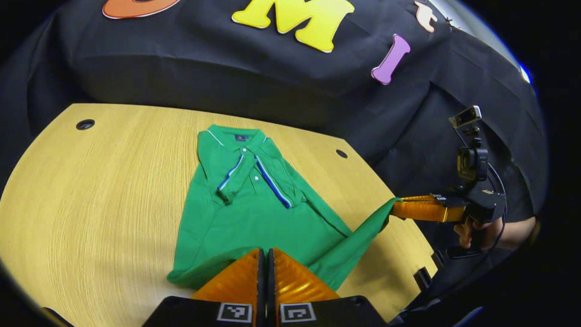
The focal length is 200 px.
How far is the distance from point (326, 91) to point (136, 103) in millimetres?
618

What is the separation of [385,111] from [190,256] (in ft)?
2.965

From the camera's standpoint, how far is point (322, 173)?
0.494m

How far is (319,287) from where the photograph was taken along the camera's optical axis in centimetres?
8.4

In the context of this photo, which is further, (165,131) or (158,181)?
(165,131)

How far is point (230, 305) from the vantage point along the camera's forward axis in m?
0.058

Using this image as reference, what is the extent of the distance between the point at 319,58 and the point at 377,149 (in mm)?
607

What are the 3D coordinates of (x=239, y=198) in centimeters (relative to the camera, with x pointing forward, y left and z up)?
(30.3, 8.3, -6.6)

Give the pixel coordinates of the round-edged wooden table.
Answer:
(94, 207)

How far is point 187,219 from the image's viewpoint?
22.9 cm

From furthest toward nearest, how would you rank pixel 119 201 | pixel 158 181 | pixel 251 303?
1. pixel 158 181
2. pixel 119 201
3. pixel 251 303

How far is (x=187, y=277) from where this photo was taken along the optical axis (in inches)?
5.61

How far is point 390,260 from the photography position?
1.052 feet

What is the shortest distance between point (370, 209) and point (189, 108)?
0.602 meters

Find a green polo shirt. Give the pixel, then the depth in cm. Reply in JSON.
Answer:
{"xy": [257, 219], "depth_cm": 28.5}

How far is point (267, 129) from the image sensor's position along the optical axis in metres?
0.593

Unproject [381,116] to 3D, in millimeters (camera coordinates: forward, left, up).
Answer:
(793, -417, 244)

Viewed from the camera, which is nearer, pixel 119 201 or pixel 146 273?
pixel 146 273

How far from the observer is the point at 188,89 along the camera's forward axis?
0.465 meters
